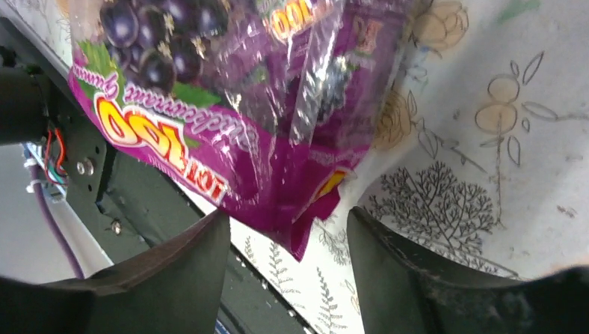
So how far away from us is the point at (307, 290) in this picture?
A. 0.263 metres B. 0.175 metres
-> B
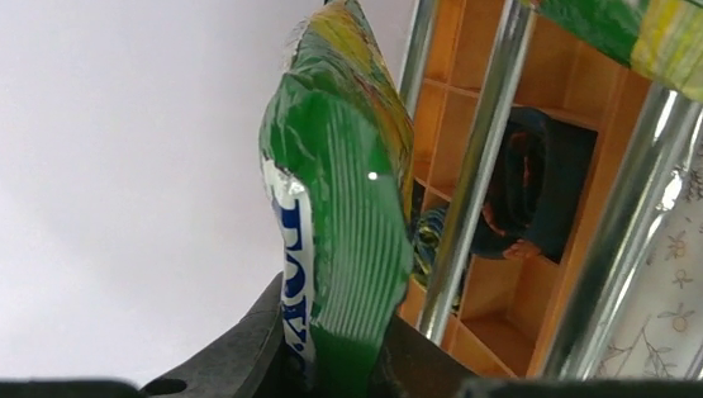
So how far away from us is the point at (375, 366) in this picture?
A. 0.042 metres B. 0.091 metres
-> B
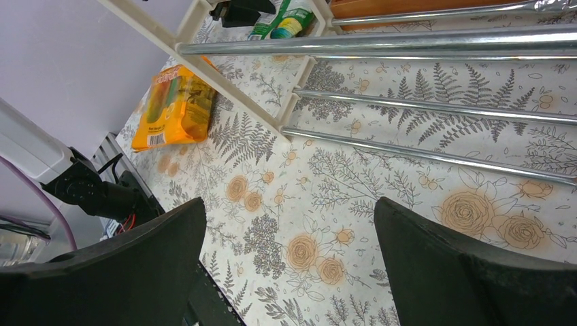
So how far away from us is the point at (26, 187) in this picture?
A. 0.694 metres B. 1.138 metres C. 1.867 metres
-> A
